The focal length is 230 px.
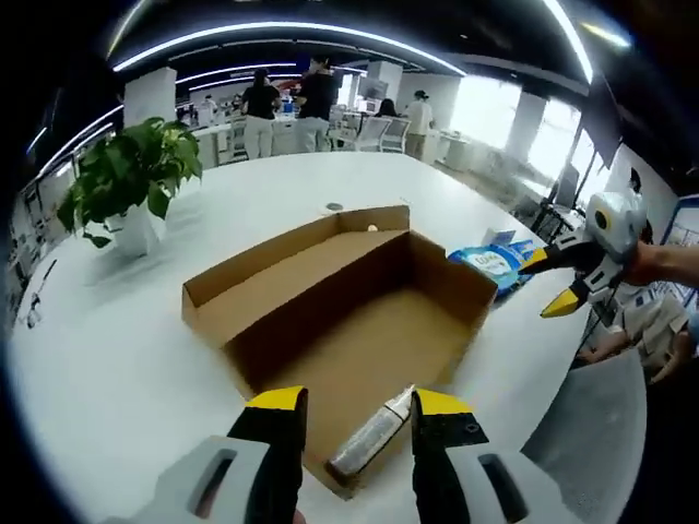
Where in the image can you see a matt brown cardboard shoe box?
(328, 295)

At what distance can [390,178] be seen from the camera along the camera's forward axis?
0.748 meters

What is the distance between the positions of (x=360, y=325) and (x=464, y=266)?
6.27 inches

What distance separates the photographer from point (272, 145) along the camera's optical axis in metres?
2.235

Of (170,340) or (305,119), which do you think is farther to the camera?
(305,119)

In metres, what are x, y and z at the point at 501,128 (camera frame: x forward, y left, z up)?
(2.912, -2.624, 2.893)

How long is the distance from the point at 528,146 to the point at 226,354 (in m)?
4.694

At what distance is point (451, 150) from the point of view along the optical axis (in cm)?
362.6

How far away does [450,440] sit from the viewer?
0.061 metres

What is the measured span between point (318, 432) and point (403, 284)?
250mm

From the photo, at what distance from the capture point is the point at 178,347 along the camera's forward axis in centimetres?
23.1

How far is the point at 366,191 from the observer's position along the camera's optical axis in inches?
24.73

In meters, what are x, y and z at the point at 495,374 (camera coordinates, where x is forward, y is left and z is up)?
(0.265, -0.190, -0.127)

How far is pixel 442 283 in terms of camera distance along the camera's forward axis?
0.320m

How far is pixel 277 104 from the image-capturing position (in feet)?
6.107

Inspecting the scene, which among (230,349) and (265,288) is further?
(265,288)

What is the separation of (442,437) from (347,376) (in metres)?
0.194

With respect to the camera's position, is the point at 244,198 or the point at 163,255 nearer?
the point at 163,255
